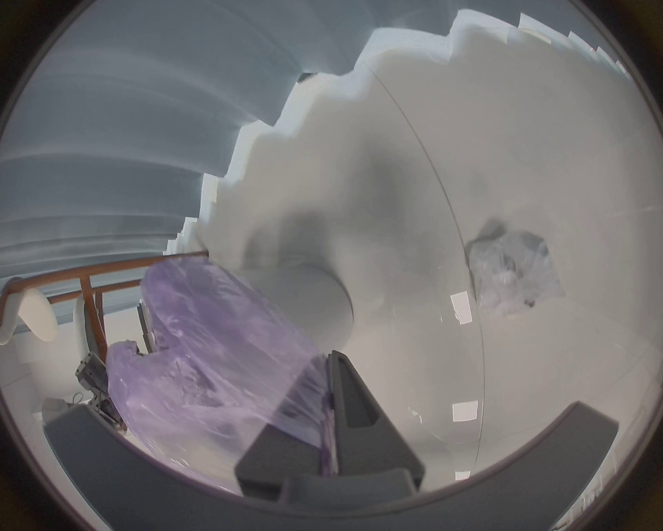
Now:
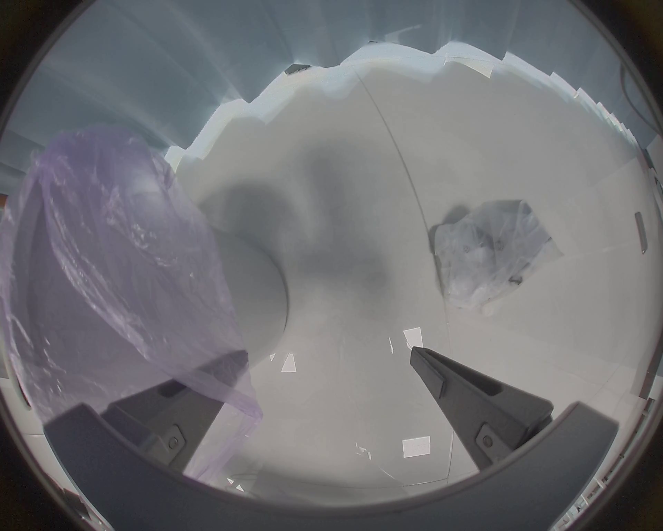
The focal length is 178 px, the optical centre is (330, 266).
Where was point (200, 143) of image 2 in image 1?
[235, 168]
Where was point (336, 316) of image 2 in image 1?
[391, 318]
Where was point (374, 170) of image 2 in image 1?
[414, 192]
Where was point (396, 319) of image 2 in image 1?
[438, 319]
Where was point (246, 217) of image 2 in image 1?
[304, 241]
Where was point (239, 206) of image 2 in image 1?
[295, 231]
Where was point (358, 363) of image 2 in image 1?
[409, 351]
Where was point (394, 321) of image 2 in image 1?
[436, 321]
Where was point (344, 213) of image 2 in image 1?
[390, 235]
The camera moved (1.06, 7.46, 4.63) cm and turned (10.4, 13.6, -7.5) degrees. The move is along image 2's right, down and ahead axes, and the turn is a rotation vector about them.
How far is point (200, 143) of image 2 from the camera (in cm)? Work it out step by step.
Same point in image 1: (235, 168)
Lens distortion: too large to triangulate
Depth ≈ 31.3 cm
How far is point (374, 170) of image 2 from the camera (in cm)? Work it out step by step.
Same point in image 1: (414, 192)
Lens distortion: too large to triangulate
Depth ≈ 20.2 cm
